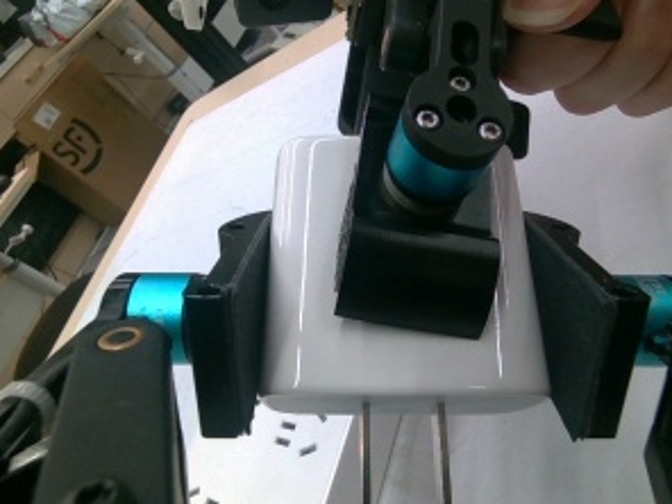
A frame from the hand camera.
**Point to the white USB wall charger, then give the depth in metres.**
(307,298), 0.08m

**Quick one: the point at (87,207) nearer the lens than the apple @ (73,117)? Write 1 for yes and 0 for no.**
The camera can't see the apple from here.

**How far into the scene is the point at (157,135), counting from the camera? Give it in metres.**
The point at (157,135) sits about 2.64m away.

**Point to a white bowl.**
No white bowl in view, so I can't say.

